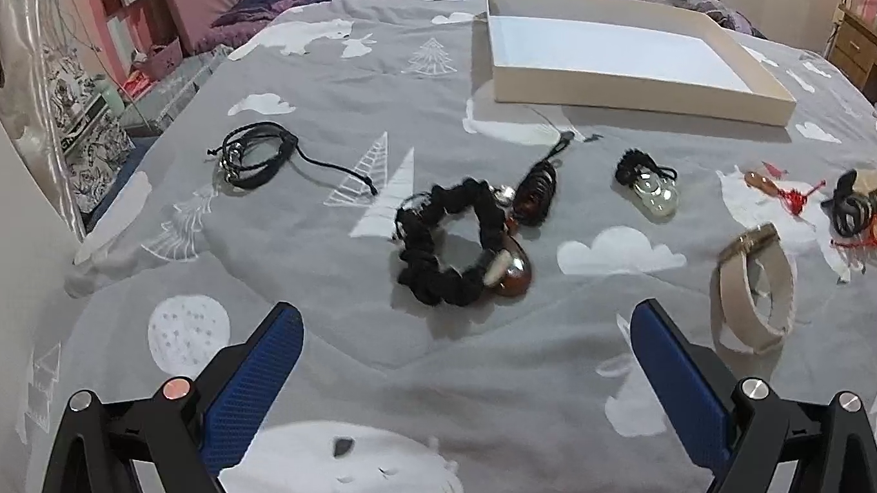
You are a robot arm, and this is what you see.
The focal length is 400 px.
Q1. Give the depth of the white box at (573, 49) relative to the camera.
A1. Its depth is about 0.410 meters.

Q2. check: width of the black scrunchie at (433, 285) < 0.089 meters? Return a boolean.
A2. True

